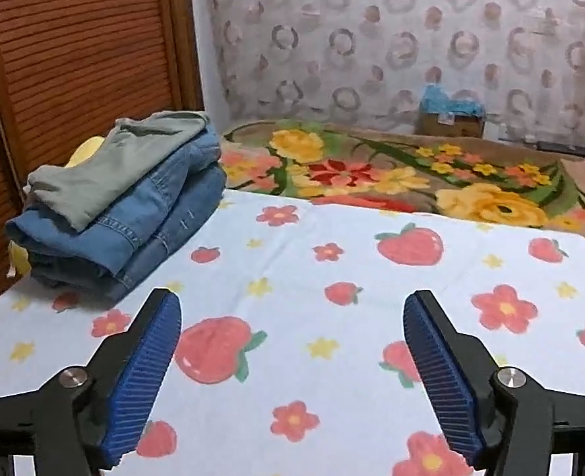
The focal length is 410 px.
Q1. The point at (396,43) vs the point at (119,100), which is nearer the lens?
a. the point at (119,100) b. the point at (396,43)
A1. a

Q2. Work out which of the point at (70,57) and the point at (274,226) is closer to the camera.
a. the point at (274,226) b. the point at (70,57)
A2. a

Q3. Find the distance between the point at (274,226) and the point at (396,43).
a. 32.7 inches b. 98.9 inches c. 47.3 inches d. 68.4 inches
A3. d

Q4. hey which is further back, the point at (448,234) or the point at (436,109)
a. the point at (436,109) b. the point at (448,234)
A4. a

